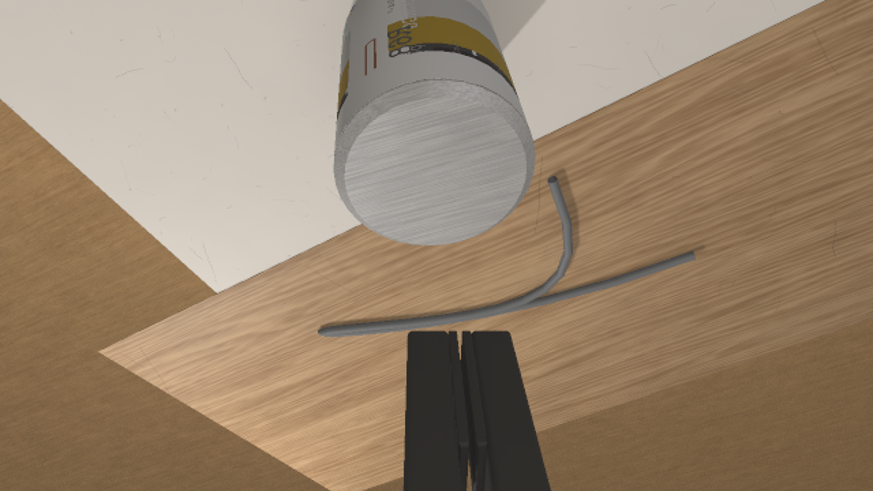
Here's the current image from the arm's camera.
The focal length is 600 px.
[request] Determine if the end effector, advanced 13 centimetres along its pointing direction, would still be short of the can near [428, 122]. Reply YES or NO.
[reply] NO
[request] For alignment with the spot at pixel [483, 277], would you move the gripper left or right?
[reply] right
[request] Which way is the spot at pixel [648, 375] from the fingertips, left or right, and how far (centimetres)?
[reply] 18.8 centimetres to the right
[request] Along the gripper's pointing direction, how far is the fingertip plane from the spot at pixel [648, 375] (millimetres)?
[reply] roughly 307 millimetres
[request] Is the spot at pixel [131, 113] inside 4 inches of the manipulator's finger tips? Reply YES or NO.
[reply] NO
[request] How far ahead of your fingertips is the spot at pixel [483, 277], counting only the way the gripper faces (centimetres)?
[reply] roughly 25.5 centimetres
